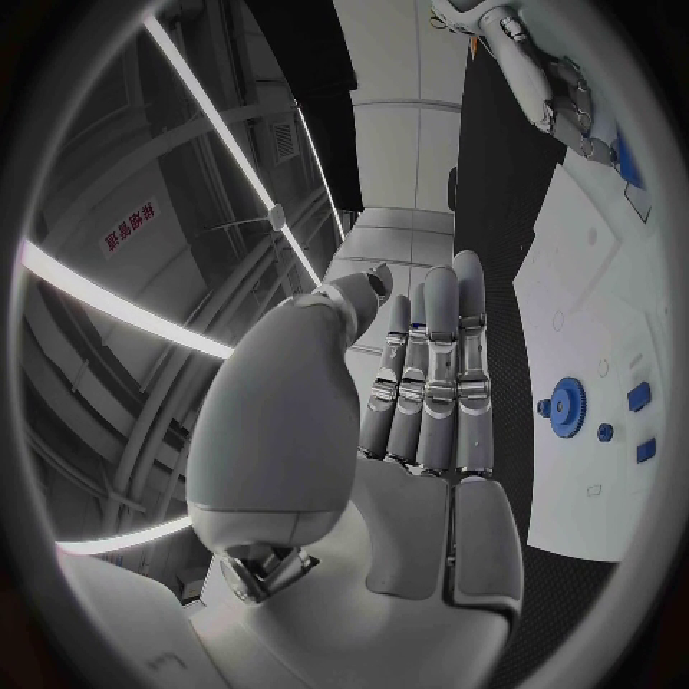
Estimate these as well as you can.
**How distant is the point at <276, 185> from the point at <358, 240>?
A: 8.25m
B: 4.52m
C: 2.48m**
C

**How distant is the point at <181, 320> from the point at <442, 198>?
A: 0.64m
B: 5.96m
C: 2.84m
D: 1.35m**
C

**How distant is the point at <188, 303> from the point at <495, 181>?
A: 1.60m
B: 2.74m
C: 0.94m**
B

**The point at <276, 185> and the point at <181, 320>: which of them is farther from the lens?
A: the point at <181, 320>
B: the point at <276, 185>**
B

